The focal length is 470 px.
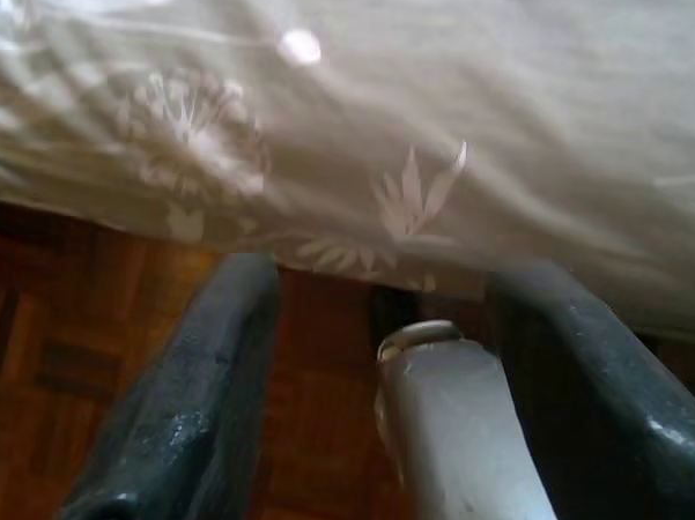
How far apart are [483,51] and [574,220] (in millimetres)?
95

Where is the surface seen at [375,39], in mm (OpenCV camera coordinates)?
(14, -110, 229)

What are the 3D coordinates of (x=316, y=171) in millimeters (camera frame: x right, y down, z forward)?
(-17, -48, 251)

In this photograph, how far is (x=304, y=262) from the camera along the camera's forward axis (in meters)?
0.33

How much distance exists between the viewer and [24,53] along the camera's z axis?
0.25 meters

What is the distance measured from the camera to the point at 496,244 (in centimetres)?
25.1

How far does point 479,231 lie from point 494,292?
16.0 cm

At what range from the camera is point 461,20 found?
223mm

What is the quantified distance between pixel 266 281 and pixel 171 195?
226 millimetres

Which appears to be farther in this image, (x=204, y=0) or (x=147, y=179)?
(x=147, y=179)

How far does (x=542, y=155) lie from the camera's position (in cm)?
22.3

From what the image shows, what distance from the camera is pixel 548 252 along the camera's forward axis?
246 millimetres

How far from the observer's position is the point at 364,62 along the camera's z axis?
0.753 ft

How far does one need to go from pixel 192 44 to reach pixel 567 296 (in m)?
0.24

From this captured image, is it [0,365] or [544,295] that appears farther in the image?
[0,365]

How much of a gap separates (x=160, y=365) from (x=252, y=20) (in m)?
0.22

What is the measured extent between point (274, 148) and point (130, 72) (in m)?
0.09

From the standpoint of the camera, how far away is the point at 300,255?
317mm

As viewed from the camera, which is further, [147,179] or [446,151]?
[147,179]

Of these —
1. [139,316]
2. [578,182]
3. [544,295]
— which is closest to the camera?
[544,295]

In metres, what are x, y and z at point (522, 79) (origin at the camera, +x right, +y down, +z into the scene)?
(0.084, -0.087, 0.220)

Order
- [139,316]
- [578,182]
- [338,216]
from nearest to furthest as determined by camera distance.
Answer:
[578,182] < [338,216] < [139,316]

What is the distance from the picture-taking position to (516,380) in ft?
0.29
